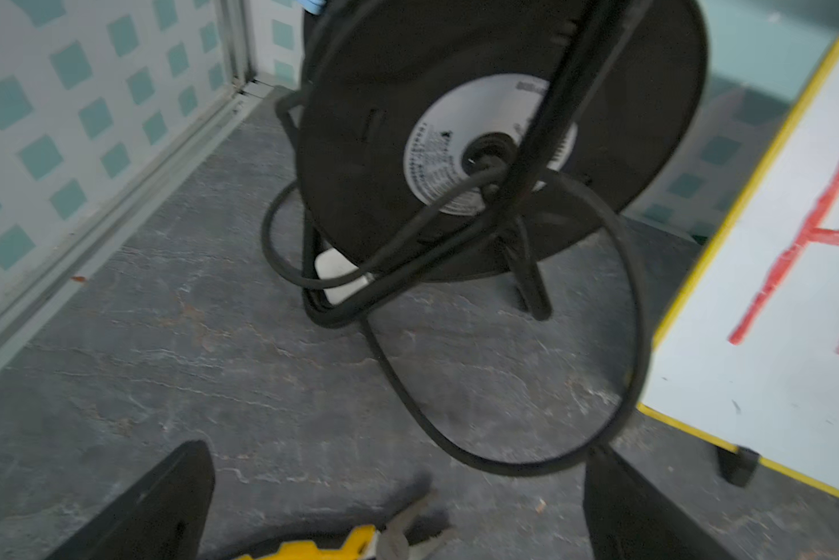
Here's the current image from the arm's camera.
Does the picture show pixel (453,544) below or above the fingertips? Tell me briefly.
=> In the picture, pixel (453,544) is below the fingertips.
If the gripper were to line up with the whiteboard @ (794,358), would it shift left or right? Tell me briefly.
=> The whiteboard? right.
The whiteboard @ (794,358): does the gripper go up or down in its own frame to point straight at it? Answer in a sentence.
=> The gripper should go down.
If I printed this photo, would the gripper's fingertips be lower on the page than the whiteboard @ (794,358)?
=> Yes.
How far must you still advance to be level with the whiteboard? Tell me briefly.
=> 5.9 inches from the fingertips.
